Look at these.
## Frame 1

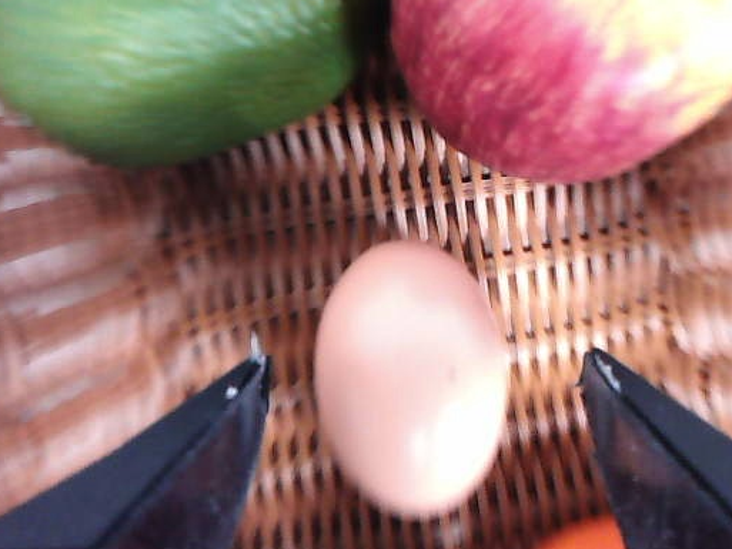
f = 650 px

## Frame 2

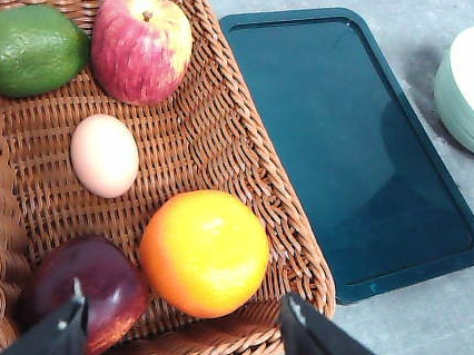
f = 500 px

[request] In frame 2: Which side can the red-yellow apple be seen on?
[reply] Left
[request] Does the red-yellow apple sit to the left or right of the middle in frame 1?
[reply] Right
